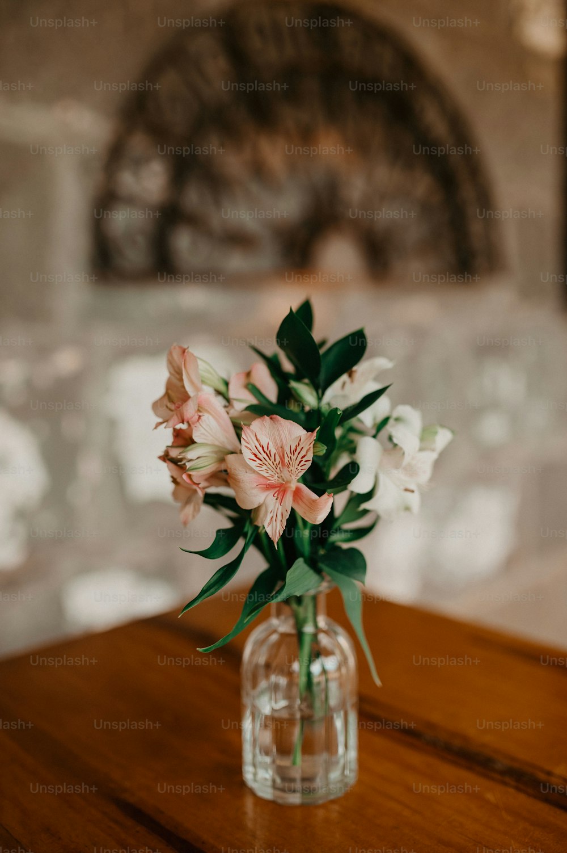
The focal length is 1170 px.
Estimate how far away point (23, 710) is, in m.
0.711
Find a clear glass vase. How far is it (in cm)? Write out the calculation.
Location: (299, 705)
Edges: (299, 803), (301, 595)
Size in the image = sqrt((301 - 299)^2 + (803 - 595)^2) = 208 px
Real size: about 11.1 cm
Distance = focal length * real size / size in the image = 1170 * 11.1 / 208 = 62.4 cm
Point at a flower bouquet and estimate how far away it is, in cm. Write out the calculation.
Location: (300, 523)
Edges: (290, 311), (304, 799)
Size in the image = sqrt((304 - 290)^2 + (799 - 311)^2) = 488 px
Real size: about 25.2 cm
Distance = focal length * real size / size in the image = 1170 * 25.2 / 488 = 60.4 cm
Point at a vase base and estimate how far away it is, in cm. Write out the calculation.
Location: (299, 789)
Edges: (250, 789), (350, 789)
Size in the image = 350 - 250 = 100 px
Real size: about 5.2 cm
Distance = focal length * real size / size in the image = 1170 * 5.2 / 100 = 60.8 cm
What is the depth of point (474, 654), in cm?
79.0
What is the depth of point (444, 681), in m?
0.749
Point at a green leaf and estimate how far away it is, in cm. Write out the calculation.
Location: (354, 612)
Edges: (348, 549), (379, 686)
Size in the image = sqrt((379 - 348)^2 + (686 - 549)^2) = 140 px
Real size: about 7.2 cm
Distance = focal length * real size / size in the image = 1170 * 7.2 / 140 = 60.2 cm
